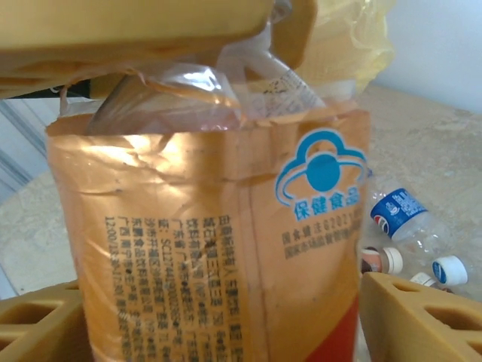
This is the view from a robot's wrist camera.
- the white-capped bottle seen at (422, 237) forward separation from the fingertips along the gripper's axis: 0.22 m
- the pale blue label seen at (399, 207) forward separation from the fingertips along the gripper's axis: 0.25 m
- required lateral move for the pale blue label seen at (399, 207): right
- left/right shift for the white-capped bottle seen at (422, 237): 0.22 m to the right
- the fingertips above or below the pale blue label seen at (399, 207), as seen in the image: below
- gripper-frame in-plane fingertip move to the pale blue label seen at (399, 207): 0.20 m to the right, 0.12 m down
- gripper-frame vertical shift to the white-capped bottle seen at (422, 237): 0.15 m down
